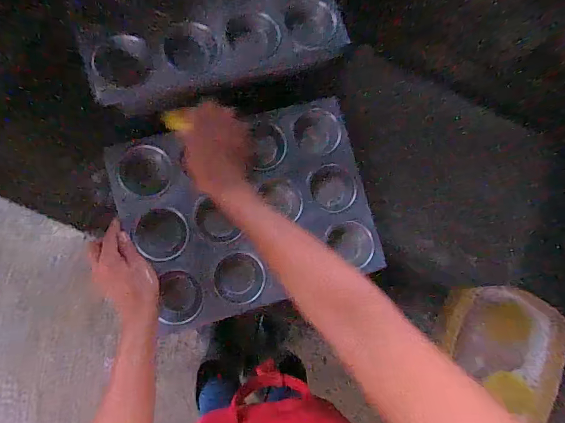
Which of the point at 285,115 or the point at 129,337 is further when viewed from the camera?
the point at 285,115

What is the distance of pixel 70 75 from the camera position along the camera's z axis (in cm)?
42.2

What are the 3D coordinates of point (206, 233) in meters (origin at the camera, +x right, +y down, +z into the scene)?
(-0.104, 0.030, 0.475)

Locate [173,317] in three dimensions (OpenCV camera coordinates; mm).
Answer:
(-143, 138, 449)

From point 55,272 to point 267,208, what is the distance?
1017 millimetres

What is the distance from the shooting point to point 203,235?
0.47m

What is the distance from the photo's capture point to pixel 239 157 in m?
0.48

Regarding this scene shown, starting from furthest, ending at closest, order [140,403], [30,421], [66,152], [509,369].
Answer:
1. [30,421]
2. [509,369]
3. [66,152]
4. [140,403]

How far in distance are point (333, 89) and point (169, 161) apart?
252 mm

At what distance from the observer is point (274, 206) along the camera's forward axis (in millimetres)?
488

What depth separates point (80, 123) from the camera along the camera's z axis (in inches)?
17.08

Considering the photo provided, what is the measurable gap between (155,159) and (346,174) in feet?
0.88

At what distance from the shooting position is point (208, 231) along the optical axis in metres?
0.48

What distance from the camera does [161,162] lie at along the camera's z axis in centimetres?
46.2

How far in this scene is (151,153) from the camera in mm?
458

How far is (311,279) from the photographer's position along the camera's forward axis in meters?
0.37

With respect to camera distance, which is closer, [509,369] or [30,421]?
[509,369]

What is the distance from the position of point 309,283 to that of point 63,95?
0.38m

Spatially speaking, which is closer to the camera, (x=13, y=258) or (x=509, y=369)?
(x=509, y=369)

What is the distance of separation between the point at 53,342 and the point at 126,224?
0.96 m

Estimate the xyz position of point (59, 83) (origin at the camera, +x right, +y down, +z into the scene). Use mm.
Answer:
(-276, -158, 417)

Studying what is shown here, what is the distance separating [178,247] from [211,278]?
0.06m

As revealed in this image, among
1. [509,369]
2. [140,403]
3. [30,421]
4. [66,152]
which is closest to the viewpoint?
[140,403]
